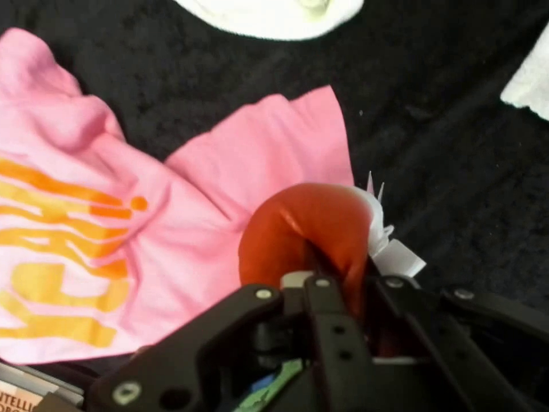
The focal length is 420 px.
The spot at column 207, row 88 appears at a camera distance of 0.307 m.
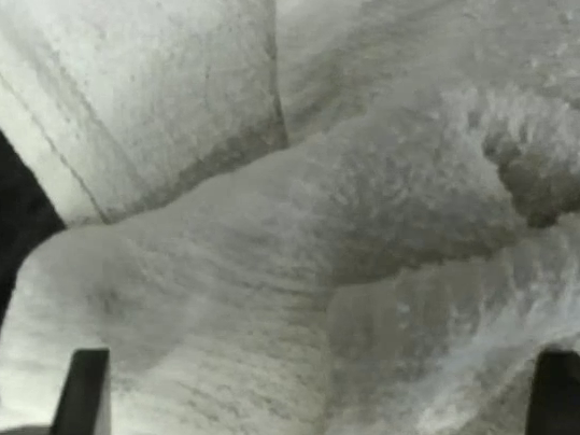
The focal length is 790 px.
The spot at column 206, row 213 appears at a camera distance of 0.157 m.
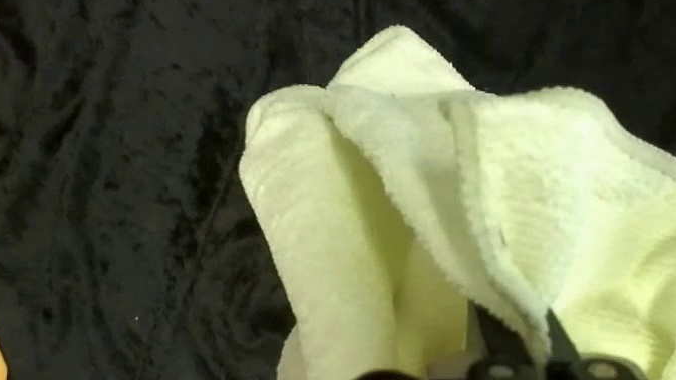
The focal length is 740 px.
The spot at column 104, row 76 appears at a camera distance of 0.409 m.
